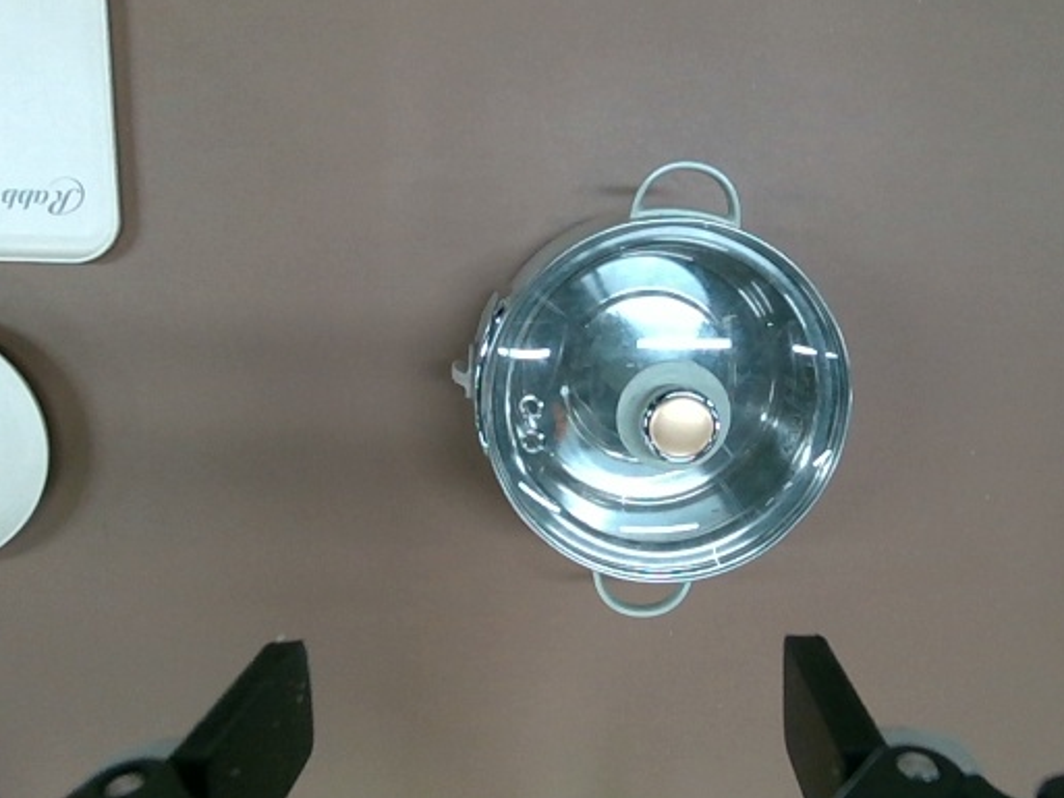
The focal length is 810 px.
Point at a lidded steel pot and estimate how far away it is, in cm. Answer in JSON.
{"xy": [662, 403], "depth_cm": 47.0}
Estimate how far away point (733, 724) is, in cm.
70.5
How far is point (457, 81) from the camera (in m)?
0.601
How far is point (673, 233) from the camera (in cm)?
51.1
